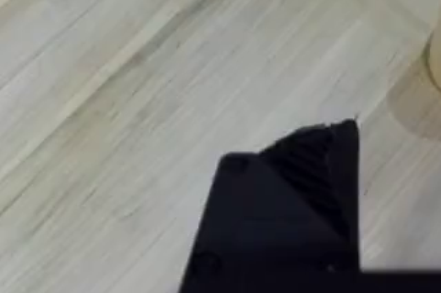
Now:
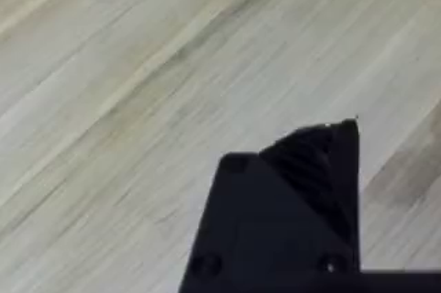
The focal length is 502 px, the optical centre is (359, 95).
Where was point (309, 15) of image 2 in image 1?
[261, 17]
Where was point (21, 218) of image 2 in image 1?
out of view
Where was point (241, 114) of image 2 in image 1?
[198, 115]
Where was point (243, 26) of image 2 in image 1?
[197, 28]
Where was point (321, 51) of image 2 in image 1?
[273, 52]
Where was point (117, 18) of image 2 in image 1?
[74, 21]
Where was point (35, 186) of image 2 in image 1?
[4, 188]
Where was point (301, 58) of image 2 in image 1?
[253, 59]
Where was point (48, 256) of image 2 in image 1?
[22, 253]
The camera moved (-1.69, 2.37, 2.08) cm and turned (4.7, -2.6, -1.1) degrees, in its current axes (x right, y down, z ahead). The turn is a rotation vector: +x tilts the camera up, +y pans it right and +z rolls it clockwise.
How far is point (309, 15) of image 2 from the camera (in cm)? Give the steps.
Match in image 1: (261, 17)
Lens distortion: small
Corrected for the turn = (261, 17) rotated by (-4.7, 2.6, 1.1) degrees = (286, 58)
Disparity in y = 58 - 15 = 43 px
Pixels from centre = 58 - 95 = -37 px
Depth = (focal length * move down - pixels from centre * move ahead) / disparity = (502 * 2.37 - (-37) * 2.08) / 43 = (1189.74 - (-76.96)) / 43 = 1266.7 / 43 = 29.5 cm
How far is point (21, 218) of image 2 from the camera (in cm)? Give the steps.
Match in image 1: out of view, so can't triangulate
Depth: about 25.5 cm
